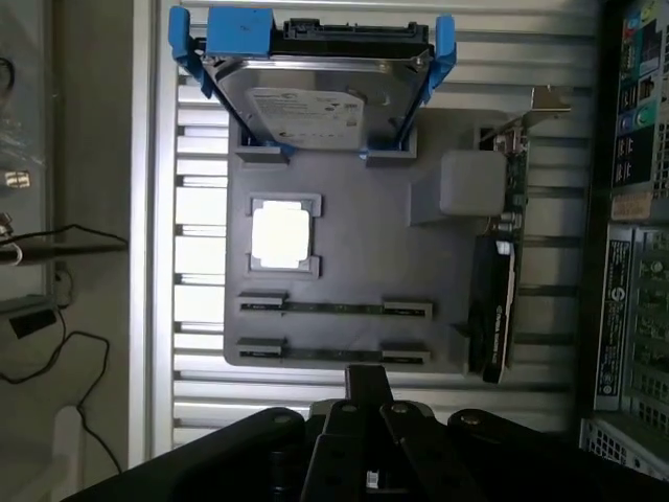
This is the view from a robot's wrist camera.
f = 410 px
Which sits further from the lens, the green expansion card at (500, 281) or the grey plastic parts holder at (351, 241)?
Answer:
The grey plastic parts holder
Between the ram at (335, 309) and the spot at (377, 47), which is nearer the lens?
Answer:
The spot at (377, 47)
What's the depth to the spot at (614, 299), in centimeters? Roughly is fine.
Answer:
About 31 centimeters
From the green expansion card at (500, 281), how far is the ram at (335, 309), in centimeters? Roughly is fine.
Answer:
About 13 centimeters
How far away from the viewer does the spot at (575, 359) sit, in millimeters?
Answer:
About 323 millimeters
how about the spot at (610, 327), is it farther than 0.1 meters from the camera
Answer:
Yes
